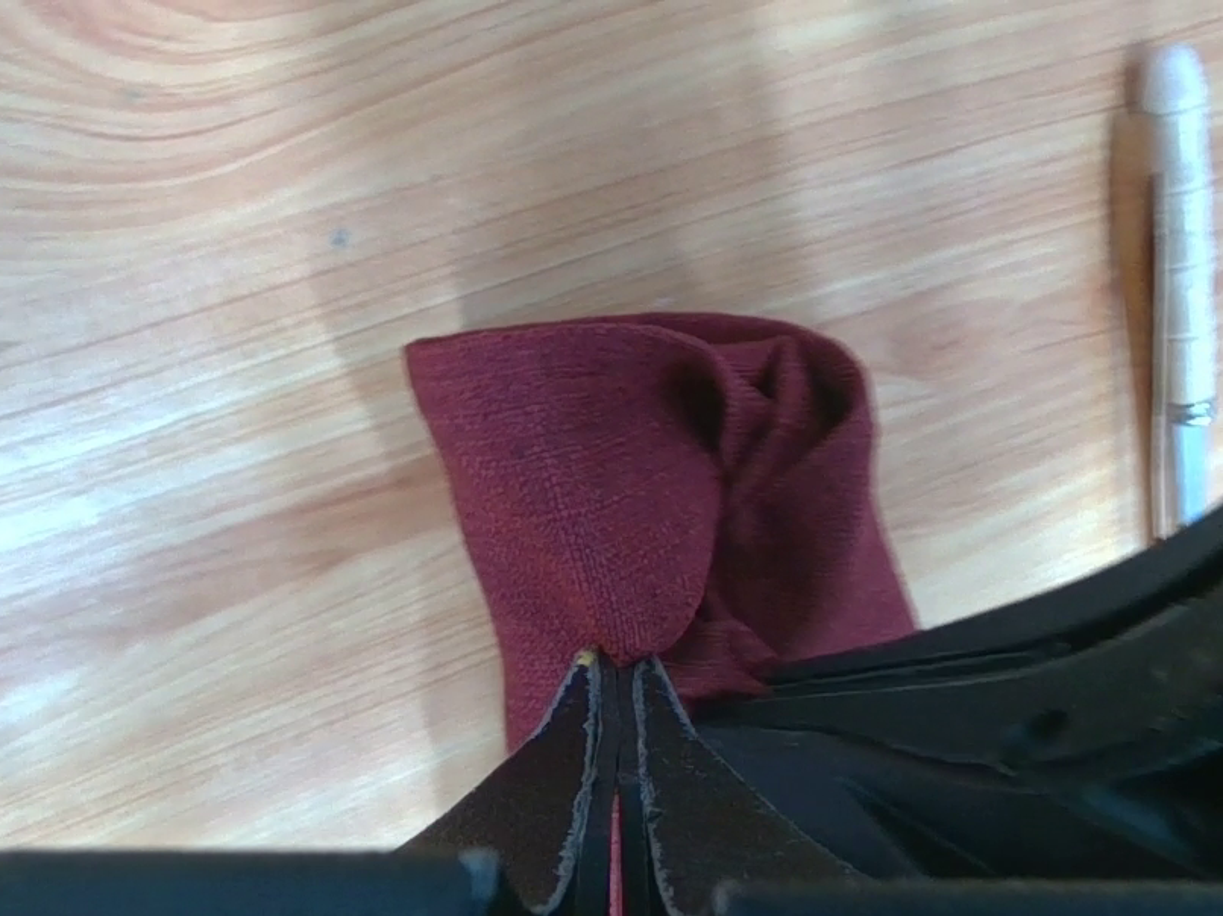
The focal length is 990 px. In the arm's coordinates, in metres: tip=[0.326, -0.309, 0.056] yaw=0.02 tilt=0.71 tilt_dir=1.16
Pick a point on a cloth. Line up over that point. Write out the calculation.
Cloth: pixel (653, 437)
Going straight down, the gripper lands at: (542, 599)
Gap right in the image ≈ 0.009 m
Gap up in the image ≈ 0.035 m
Image right, in the arm's axes = (cos(yaw), sin(yaw)) = (cos(0.02), sin(0.02)) = (1.000, 0.020)
Image up, in the arm's axes = (-sin(yaw), cos(yaw)) = (-0.020, 1.000)
Move = gap right * image right + gap up * image up = 0.009 * (1.000, 0.020) + 0.035 * (-0.020, 1.000) = (0.008, 0.035) m
Goal = tip + move = (0.326, -0.309) + (0.008, 0.035) = (0.334, -0.274) m
Length of the move = sqrt(0.008^2 + 0.035^2) = 0.036 m
Lined up to begin with (within 0.02 m)? 0.036 >= 0.02, so no
